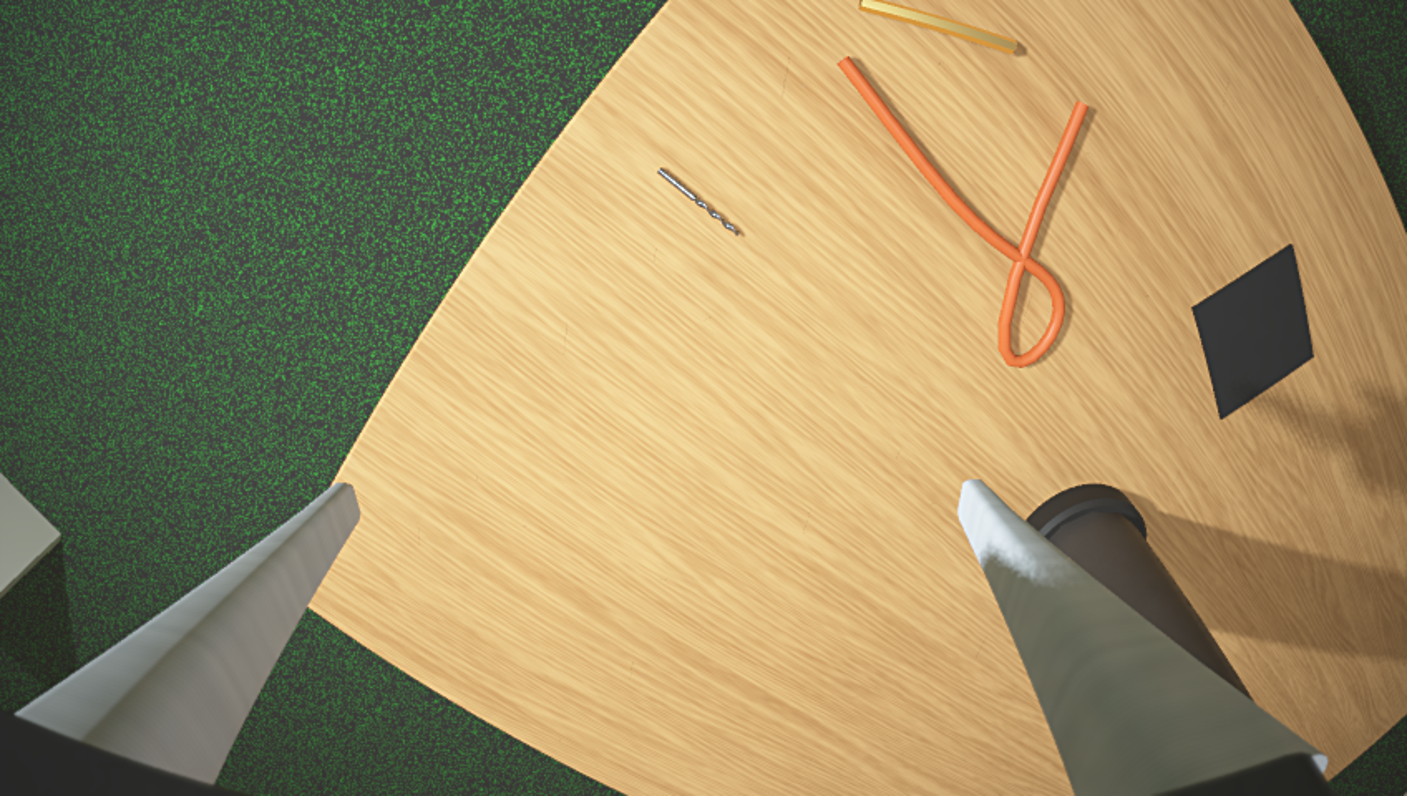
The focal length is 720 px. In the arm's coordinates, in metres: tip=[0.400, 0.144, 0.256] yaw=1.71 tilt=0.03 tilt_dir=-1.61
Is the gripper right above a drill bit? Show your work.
Drill bit: pixel (694, 198)
Where the gripper would land: (707, 203)
Error right in the picture ~ -0.006 m
Error up in the picture ~ 0.004 m
Picture right, in the arm's axes = (cos(yaw), sin(yaw)) = (cos(1.71), sin(1.71)) = (-0.139, 0.990)
Picture up, in the arm's axes = (-sin(yaw), cos(yaw)) = (-0.990, -0.139)
Move = error right * picture right + error up * picture up = -0.006 * (-0.139, 0.990) + 0.004 * (-0.990, -0.139) = (-0.003, -0.006) m
Target = tip + move = (0.400, 0.144) + (-0.003, -0.006) = (0.397, 0.138) m
Distance to move = sqrt((-0.003)**2 + (-0.006)**2) = 0.007 m
Lined up (within 0.02 m)? 0.007 < 0.02, so yes
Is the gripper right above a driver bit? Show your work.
Driver bit: pixel (938, 24)
Where the gripper would land: (707, 203)
Error right in the picture ~ 0.106 m
Error up in the picture ~ 0.089 m
Picture right, in the arm's axes = (cos(yaw), sin(yaw)) = (cos(1.71), sin(1.71)) = (-0.139, 0.990)
Picture up, in the arm's axes = (-sin(yaw), cos(yaw)) = (-0.990, -0.139)
Move = error right * picture right + error up * picture up = 0.106 * (-0.139, 0.990) + 0.089 * (-0.990, -0.139) = (-0.103, 0.093) m
Target = tip + move = (0.400, 0.144) + (-0.103, 0.093) = (0.297, 0.237) m
Distance to move = sqrt((-0.103)**2 + 0.093**2) = 0.139 m
Lined up (within 0.02 m)? 0.139 >= 0.02, so no
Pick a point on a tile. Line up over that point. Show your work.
Tile: pixel (1255, 330)
Where the gripper would land: (707, 203)
Error right in the picture ~ 0.326 m
Error up in the picture ~ -0.056 m
Picture right, in the arm's axes = (cos(yaw), sin(yaw)) = (cos(1.71), sin(1.71)) = (-0.139, 0.990)
Picture up, in the arm's axes = (-sin(yaw), cos(yaw)) = (-0.990, -0.139)
Move = error right * picture right + error up * picture up = 0.326 * (-0.139, 0.990) + (-0.056) * (-0.990, -0.139) = (0.010, 0.331) m
Target = tip + move = (0.400, 0.144) + (0.010, 0.331) = (0.410, 0.475) m
Distance to move = sqrt(0.010**2 + 0.331**2) = 0.331 m
Already lined up (within 0.02 m)? 0.331 >= 0.02, so no
